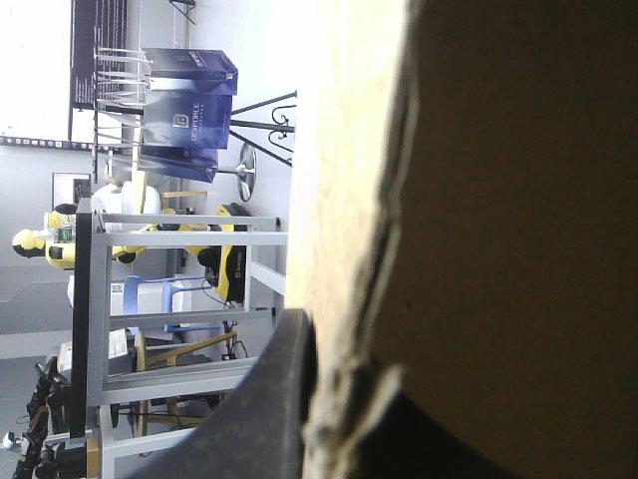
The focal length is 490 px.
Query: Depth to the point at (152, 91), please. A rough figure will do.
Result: 202 centimeters
